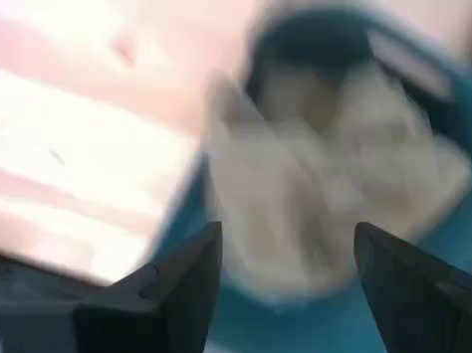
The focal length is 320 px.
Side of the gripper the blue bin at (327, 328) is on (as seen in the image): right
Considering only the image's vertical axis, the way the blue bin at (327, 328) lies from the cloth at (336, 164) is down.
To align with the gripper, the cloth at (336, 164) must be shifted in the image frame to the left.
